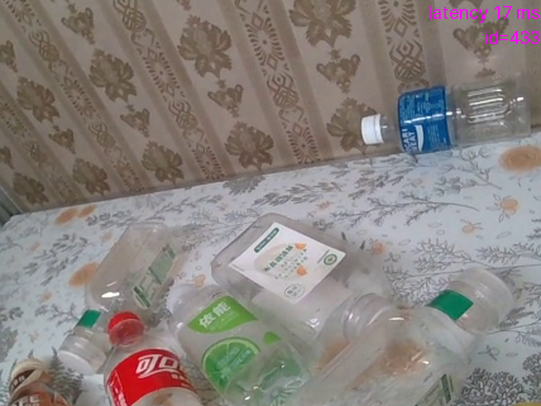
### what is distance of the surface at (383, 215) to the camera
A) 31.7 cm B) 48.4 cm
B) 48.4 cm

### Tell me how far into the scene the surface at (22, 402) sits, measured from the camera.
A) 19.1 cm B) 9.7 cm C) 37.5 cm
C) 37.5 cm

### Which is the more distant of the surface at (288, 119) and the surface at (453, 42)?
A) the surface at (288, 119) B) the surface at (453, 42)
A) the surface at (288, 119)

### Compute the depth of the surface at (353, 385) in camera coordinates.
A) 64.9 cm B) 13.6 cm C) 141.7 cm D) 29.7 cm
D) 29.7 cm

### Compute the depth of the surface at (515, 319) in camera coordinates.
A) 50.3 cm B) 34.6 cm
B) 34.6 cm

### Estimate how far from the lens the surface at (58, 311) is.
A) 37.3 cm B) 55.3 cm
B) 55.3 cm

